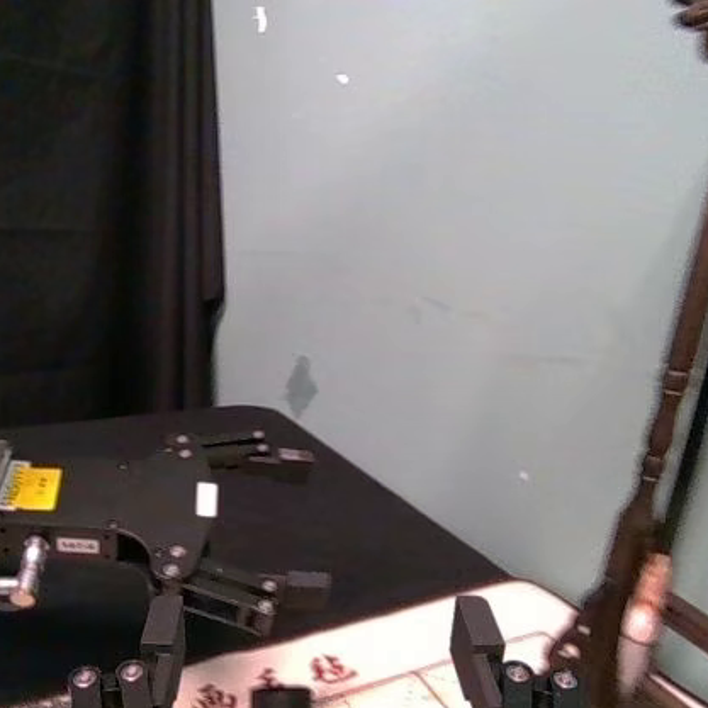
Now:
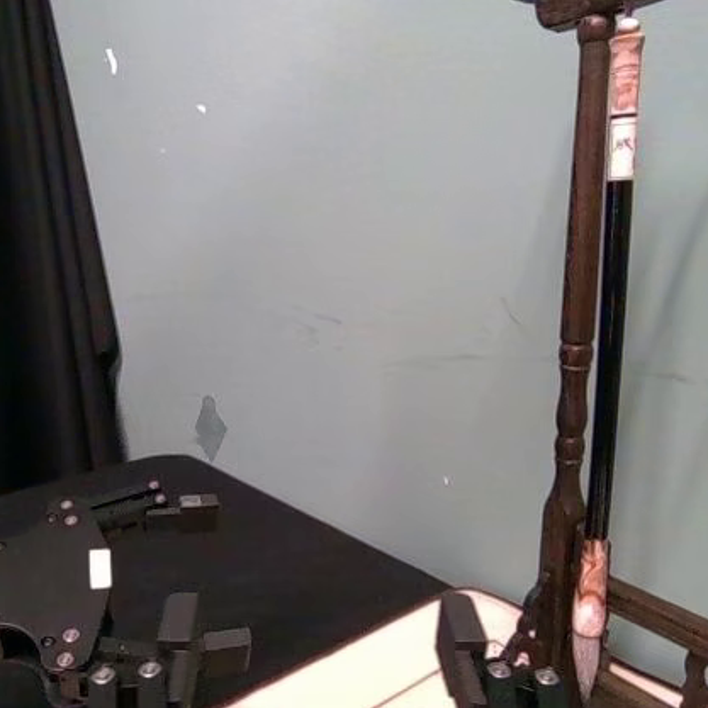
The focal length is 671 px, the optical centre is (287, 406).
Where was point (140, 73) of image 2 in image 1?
[287, 36]
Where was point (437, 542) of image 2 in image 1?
[504, 532]
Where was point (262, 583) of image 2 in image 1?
[332, 540]
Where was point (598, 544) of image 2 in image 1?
[663, 559]
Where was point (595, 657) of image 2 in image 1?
[641, 662]
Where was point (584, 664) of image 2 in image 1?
[630, 667]
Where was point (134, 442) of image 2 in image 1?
[225, 388]
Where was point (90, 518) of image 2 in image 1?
[201, 454]
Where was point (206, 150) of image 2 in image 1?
[341, 120]
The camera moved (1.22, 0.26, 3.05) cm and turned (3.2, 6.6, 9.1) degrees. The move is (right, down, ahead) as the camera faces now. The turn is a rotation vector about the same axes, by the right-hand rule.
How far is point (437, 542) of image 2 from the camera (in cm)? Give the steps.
Same point in image 1: (504, 532)
Lens distortion: small
With the camera's turn undone = (504, 532) rotated by (-3.2, -6.6, -9.1) degrees = (443, 537)
Disparity in x = 443 - 437 = 6 px, too small to triangulate
Estimated depth ≈ 49.9 cm
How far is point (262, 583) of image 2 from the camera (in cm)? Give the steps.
Same point in image 1: (332, 540)
Lens distortion: small
With the camera's turn undone = (332, 540) rotated by (-3.2, -6.6, -9.1) degrees = (279, 576)
Disparity in x = 279 - 262 = 17 px
Pixels from centre = 279 - 287 = -8 px
Depth = (focal length * move right - pixels from centre * move ahead) / disparity = (671 * 1.22 - (-8) * 3.05) / 17 = (818.62 - (-24.4)) / 17 = 843.02 / 17 = 49.6 cm
